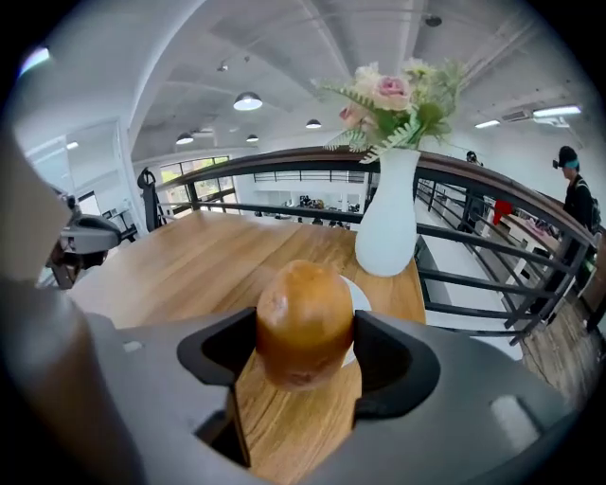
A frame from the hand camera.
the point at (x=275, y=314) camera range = 7.5 cm
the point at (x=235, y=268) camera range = 27.6 cm
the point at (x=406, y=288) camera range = 20.7 cm
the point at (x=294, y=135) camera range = 554.2 cm
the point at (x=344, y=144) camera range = 18.7 cm
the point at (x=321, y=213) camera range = 53.6 cm
